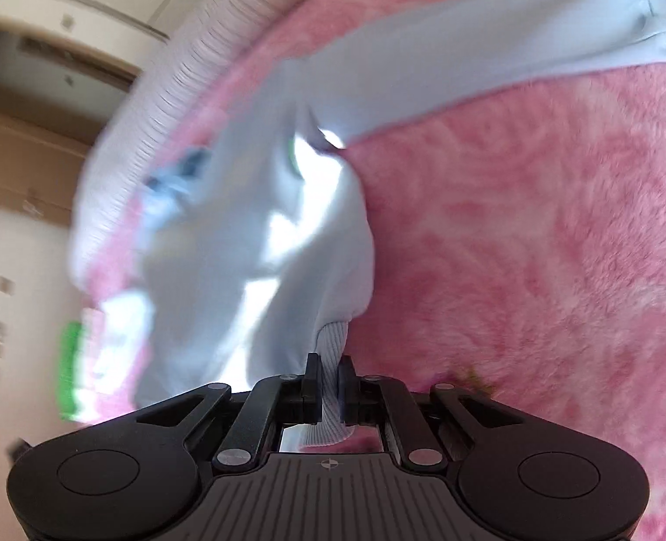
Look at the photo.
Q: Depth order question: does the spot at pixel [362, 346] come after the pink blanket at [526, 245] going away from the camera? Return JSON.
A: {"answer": true}
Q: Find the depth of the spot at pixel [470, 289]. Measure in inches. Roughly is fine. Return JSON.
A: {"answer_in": 7}
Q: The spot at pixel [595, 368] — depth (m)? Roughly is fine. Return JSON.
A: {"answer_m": 0.12}
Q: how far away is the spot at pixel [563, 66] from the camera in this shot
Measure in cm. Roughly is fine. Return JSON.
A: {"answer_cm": 15}
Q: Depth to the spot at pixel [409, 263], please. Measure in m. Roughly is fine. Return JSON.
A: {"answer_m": 0.20}
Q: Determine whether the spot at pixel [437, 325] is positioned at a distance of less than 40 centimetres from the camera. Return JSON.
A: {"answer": true}
